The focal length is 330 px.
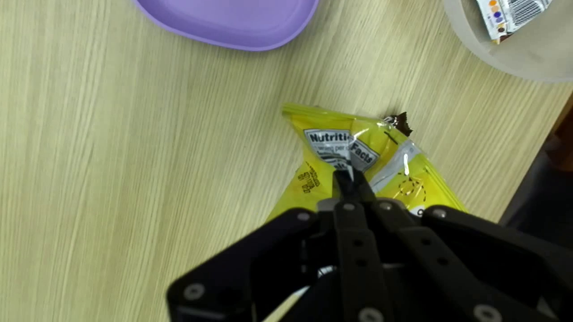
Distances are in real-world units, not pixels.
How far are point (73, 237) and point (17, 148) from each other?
123 mm

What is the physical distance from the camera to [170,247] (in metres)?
0.419

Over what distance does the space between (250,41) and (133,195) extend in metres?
0.230

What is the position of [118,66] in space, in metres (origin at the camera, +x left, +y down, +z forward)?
(0.180, -0.096, 0.345)

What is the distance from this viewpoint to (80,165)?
379 millimetres

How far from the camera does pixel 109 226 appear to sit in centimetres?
40.6

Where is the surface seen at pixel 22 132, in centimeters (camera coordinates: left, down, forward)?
(29.7, -2.8, 36.4)

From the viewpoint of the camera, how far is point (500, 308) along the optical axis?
7.0cm

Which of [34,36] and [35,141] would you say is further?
[35,141]

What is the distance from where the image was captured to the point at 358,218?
0.115 metres

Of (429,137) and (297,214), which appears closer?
(297,214)

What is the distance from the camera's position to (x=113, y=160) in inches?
14.89

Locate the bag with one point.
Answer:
(309, 190)

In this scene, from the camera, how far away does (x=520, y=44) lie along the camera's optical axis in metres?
0.331

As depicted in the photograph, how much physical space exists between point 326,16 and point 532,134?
0.280m

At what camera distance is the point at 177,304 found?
3.17 inches

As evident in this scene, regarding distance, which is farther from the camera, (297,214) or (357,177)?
(357,177)

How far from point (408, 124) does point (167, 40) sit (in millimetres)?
279
